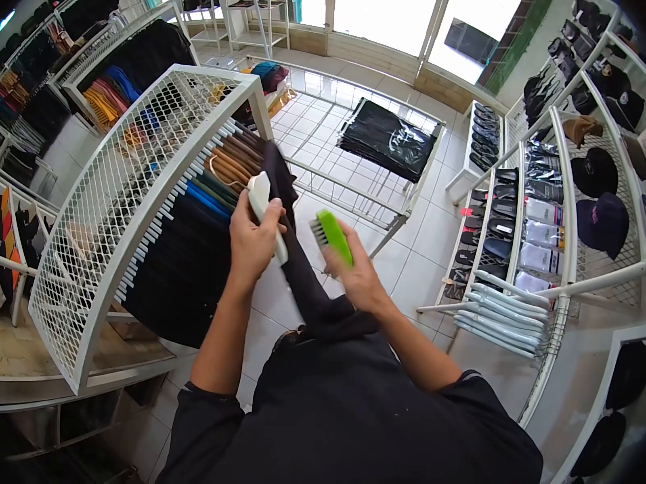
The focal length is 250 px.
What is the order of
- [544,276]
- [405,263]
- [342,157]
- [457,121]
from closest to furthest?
[544,276], [342,157], [405,263], [457,121]

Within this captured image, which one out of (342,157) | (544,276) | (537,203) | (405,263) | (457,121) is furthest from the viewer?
(457,121)

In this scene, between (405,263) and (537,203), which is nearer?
(537,203)

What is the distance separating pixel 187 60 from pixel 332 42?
1.380m

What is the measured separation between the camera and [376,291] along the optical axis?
13.79 inches

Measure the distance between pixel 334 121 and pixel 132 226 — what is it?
1112 millimetres

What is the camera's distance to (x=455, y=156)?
1.704 m

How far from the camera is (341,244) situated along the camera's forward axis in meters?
0.360

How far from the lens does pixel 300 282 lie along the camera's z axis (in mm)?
405

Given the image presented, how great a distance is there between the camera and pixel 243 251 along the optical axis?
31.7cm

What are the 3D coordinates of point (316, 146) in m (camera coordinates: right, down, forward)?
(-0.031, -0.468, 1.163)

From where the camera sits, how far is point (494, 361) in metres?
0.817

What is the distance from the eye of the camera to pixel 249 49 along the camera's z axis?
2.087 meters

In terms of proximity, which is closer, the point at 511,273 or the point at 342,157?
the point at 511,273

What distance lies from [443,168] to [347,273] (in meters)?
1.732

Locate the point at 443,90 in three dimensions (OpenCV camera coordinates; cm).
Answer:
(107.3, -133.6, 171.3)

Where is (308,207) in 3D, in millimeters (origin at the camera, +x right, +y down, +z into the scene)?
(-85, -206, 1494)

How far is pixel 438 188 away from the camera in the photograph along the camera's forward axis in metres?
1.625

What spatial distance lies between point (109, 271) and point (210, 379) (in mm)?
327

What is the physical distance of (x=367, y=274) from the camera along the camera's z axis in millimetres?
352

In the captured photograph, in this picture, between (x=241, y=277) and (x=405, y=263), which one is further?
(x=405, y=263)

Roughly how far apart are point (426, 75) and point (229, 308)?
7.695 feet

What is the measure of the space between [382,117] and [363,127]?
13.0cm
